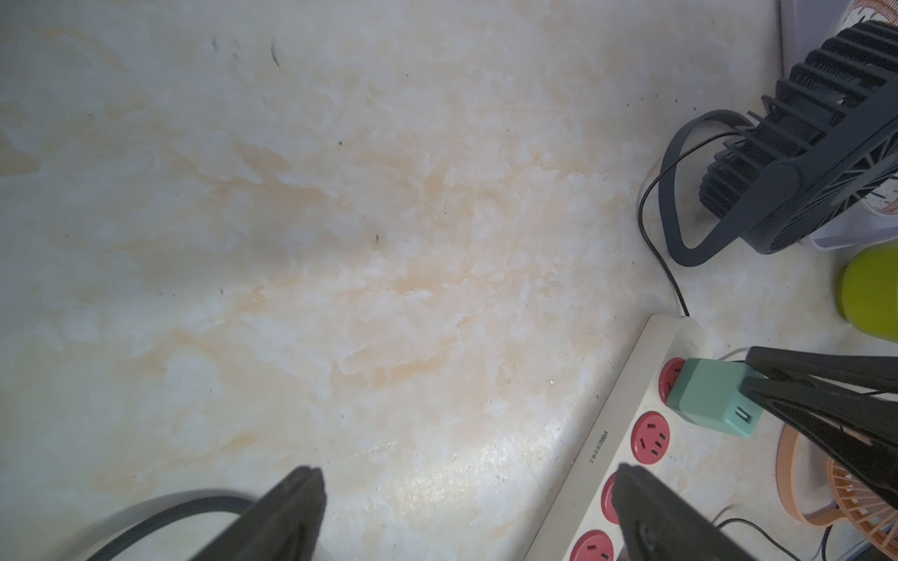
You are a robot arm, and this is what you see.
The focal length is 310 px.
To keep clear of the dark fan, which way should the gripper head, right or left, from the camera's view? left
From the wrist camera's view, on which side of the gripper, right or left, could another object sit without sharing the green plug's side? left
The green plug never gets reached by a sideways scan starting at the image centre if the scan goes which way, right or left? left
